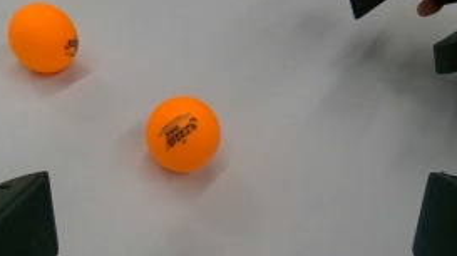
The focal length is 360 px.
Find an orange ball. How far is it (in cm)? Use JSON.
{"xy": [41, 29], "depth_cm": 20.7}
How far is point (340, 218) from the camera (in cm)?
20.9
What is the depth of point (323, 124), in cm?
25.4
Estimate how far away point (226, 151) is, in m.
0.222
